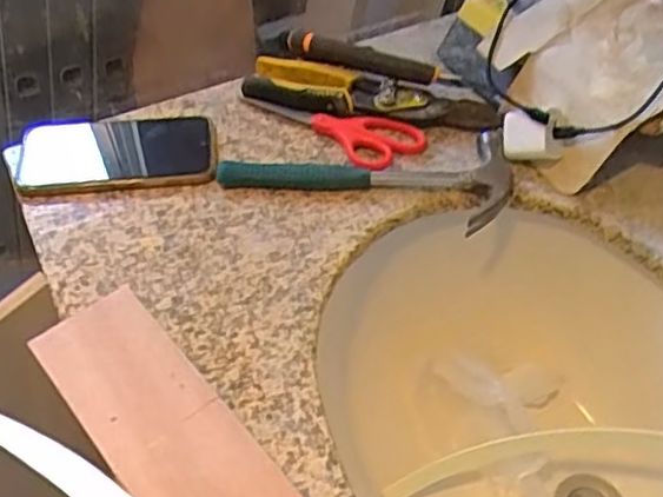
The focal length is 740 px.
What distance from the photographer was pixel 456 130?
2.255 feet

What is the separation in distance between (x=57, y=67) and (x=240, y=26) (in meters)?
0.290

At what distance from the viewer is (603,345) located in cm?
73.1

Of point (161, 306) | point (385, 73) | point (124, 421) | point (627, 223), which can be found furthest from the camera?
point (385, 73)

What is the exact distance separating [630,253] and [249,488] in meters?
0.371

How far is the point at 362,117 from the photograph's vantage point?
2.269 feet

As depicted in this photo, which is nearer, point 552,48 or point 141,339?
point 141,339

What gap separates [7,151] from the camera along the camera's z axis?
67.1 centimetres

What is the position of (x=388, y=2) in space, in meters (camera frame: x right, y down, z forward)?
(0.068, -0.296, 0.890)

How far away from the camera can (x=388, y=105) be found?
69.0cm

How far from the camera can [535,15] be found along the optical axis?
67.8 centimetres

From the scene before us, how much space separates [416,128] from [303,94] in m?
0.113

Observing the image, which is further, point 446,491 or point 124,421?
point 446,491

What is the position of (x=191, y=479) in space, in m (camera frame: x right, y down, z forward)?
(-0.086, 0.142, 0.460)

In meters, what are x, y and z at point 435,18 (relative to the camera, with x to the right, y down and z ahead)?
(0.113, -0.253, 0.812)

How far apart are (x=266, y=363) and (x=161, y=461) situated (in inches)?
4.04

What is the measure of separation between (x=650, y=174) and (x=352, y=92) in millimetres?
276

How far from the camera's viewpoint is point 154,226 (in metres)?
0.619

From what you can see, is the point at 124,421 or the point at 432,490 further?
the point at 432,490

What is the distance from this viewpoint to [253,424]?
507mm

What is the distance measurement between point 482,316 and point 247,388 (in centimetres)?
29.9

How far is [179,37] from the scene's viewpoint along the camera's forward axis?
3.001ft

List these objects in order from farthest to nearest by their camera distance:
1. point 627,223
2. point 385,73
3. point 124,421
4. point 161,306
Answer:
1. point 385,73
2. point 627,223
3. point 161,306
4. point 124,421
